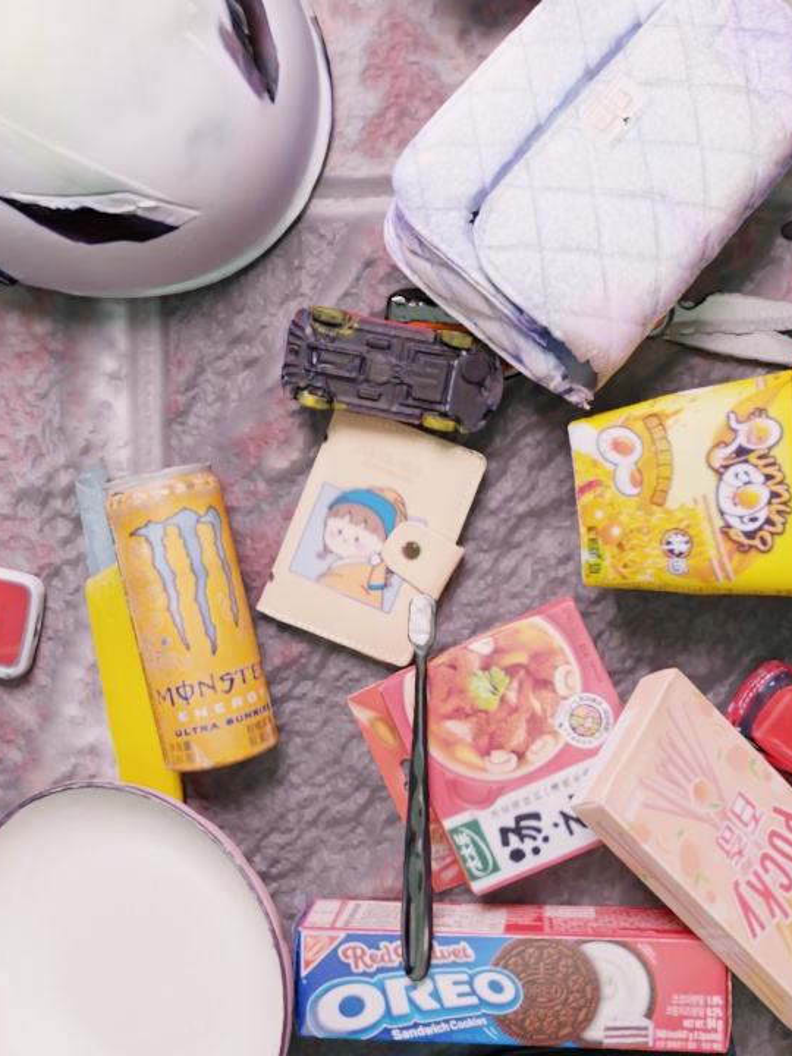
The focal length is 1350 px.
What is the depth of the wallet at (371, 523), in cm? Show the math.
Endpoints: (419, 429), (335, 642)
True size ~ 11.4 cm
Apparent size = sqrt((419 - 335)**2 + (642 - 429)**2) = 229 px
Depth = focal length * true size / apparent size = 1350 * 11.4 / 229 = 67.2 cm
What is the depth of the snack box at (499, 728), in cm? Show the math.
Endpoints: (394, 804), (620, 700)
True size ~ 12.2 cm
Apparent size = sqrt((620 - 394)**2 + (804 - 700)**2) = 249 px
Depth = focal length * true size / apparent size = 1350 * 12.2 / 249 = 66.1 cm
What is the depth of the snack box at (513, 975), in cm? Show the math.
Endpoints: (298, 967), (729, 983)
True size ~ 21.1 cm
Apparent size = sqrt((729 - 298)**2 + (983 - 967)**2) = 431 px
Depth = focal length * true size / apparent size = 1350 * 21.1 / 431 = 66.1 cm
